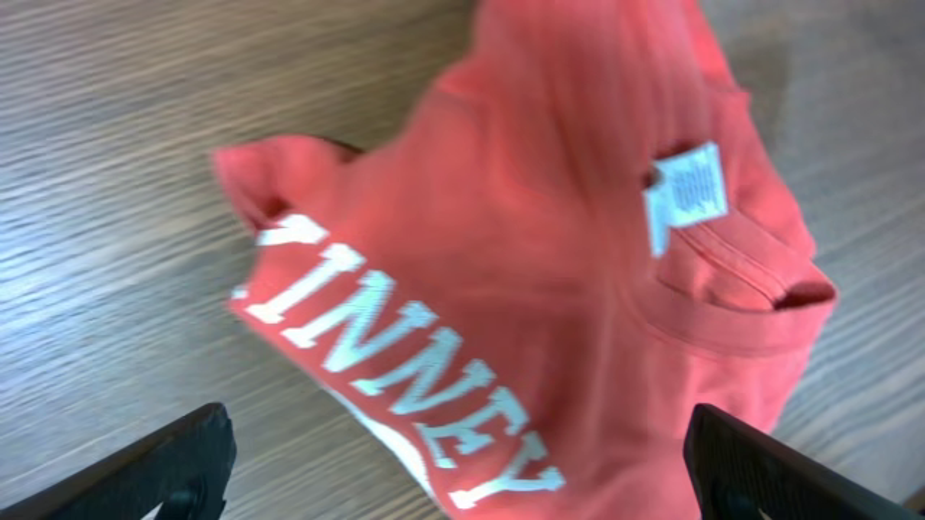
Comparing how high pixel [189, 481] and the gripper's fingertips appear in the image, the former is lower.
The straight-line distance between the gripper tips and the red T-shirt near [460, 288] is 6.1 centimeters.
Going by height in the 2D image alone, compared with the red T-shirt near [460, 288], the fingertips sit lower.
